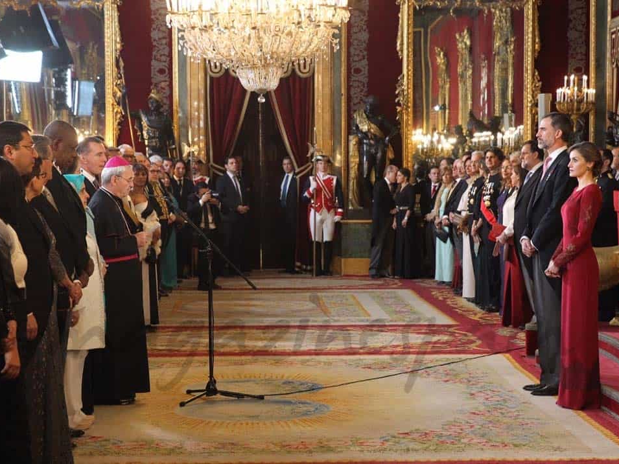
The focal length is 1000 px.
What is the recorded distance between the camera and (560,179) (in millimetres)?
6366

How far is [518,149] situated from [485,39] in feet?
5.82

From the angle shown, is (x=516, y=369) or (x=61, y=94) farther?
(x=61, y=94)

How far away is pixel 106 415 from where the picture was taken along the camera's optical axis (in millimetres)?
6111

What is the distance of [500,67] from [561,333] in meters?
9.39

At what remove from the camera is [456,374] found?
23.9 feet

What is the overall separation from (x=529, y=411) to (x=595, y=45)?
9.73 meters

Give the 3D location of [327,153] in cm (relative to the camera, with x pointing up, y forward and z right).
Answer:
(118, 1512, 28)

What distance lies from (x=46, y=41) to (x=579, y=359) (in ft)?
35.4

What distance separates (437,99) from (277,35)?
526cm

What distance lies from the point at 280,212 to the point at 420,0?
393 centimetres

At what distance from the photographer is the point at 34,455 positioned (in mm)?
4074

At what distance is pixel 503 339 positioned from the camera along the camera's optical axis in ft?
28.8

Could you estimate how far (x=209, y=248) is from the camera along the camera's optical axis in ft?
20.8

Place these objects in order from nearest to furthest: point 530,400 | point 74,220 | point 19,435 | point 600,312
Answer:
point 19,435
point 74,220
point 530,400
point 600,312

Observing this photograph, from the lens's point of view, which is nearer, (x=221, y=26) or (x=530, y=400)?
(x=530, y=400)

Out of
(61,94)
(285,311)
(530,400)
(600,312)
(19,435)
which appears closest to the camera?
(19,435)

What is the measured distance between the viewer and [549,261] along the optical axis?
633 cm

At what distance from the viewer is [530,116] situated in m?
14.9

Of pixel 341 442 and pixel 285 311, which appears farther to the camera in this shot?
pixel 285 311

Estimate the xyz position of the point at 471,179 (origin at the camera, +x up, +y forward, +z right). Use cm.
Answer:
(61, 1153, 188)

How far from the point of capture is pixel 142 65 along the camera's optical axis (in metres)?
15.1

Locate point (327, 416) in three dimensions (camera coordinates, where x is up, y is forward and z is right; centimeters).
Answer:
(-112, 606, 11)
